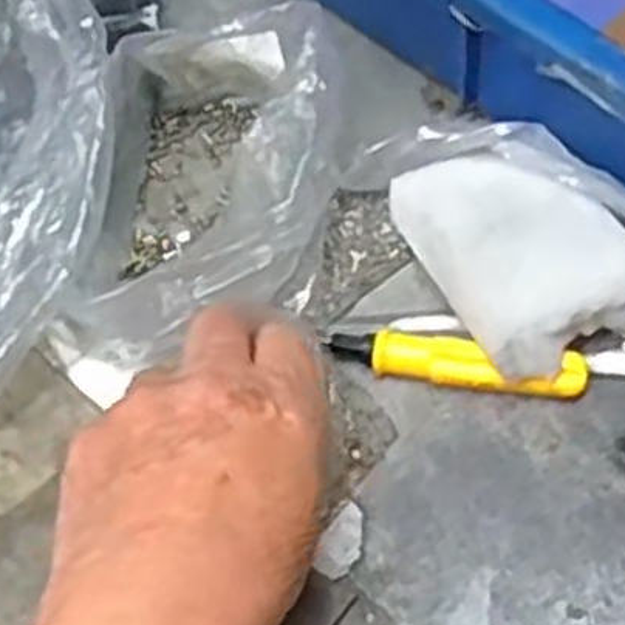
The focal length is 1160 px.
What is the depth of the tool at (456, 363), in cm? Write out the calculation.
Edges: (325, 345), (589, 379)
Physical span across the view ≈ 8.7 cm
Apparent span = sqrt((589 - 325)^2 + (379 - 345)^2) = 266 px
Depth = focal length * physical span / apparent span = 1160 * 8.7 / 266 = 37.9 cm
